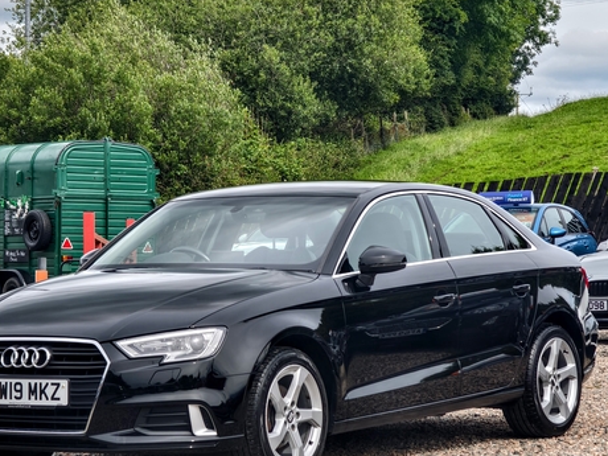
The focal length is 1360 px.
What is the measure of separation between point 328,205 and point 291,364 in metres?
1.37

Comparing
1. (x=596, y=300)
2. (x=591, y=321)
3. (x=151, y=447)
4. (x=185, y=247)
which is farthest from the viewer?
(x=596, y=300)

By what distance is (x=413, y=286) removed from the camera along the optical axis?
25.5ft

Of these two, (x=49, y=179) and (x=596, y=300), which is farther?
(x=49, y=179)

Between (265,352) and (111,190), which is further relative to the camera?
(111,190)

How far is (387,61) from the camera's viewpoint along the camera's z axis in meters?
58.4

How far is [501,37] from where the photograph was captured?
2928 inches

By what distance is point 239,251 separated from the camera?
7.61m

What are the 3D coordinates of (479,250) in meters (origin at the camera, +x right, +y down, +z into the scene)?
(1.10, 0.14, 8.61)

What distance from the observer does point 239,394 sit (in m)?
6.50

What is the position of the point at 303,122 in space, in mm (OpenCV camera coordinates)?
(-28, -4323, 55887)

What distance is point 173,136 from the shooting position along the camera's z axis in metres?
37.4

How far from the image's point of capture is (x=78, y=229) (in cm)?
2126

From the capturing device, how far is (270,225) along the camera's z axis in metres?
7.76

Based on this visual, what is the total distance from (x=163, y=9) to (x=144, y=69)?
1478 cm

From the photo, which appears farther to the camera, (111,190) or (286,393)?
(111,190)

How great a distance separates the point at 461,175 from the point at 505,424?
45.6 meters

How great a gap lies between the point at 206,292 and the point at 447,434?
2772 mm

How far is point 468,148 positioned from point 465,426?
52409 millimetres

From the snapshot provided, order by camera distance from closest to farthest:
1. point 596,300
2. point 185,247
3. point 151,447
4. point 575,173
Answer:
point 151,447, point 185,247, point 596,300, point 575,173

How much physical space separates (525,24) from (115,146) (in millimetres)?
61148

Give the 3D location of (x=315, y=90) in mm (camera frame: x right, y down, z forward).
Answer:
(485, -5953, 59234)

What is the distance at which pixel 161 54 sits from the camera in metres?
44.2
